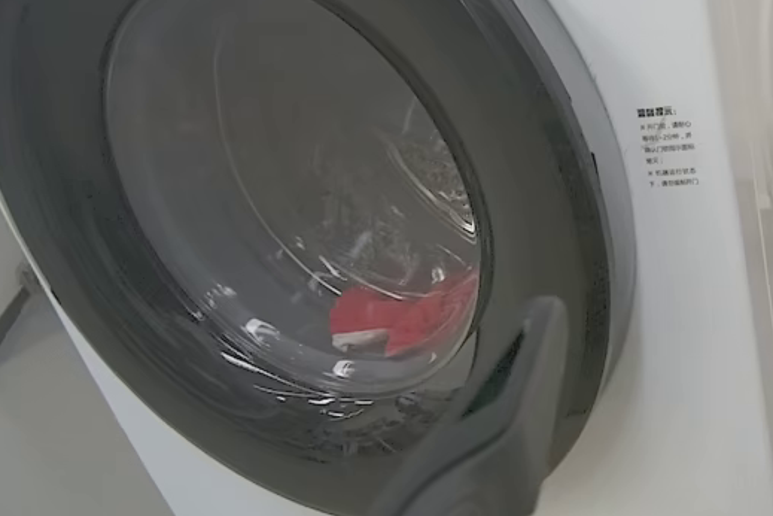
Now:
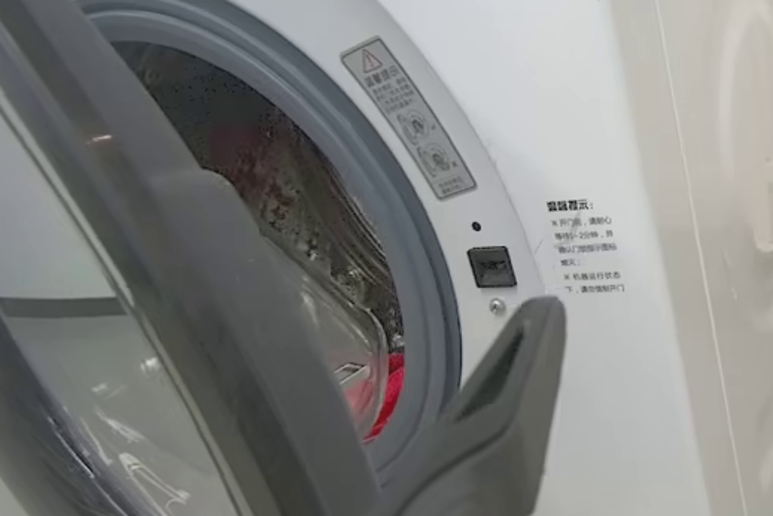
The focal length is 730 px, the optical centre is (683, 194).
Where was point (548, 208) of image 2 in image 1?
[638, 114]
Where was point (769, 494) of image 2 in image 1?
out of view
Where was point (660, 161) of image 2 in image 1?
[730, 76]
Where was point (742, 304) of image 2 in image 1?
out of view
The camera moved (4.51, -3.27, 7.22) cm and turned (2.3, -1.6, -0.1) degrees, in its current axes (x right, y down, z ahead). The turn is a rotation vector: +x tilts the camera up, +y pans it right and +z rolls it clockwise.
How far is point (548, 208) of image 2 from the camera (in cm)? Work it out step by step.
Same point in image 1: (638, 114)
Lens distortion: small
Corrected for the turn = (638, 114) rotated by (-2.3, 1.6, 0.1) degrees = (659, 144)
Disparity in x = 659 - 548 = 111 px
Pixels from centre = 659 - 683 = -24 px
Depth = (focal length * move right - pixels from centre * move ahead) / disparity = (730 * 4.51 - (-24) * 7.22) / 111 = (3292.3 - (-173.28)) / 111 = 3465.58 / 111 = 31.2 cm
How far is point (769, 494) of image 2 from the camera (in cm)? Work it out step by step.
Same point in image 1: out of view, so can't triangulate
Depth by eye ≈ 45.3 cm
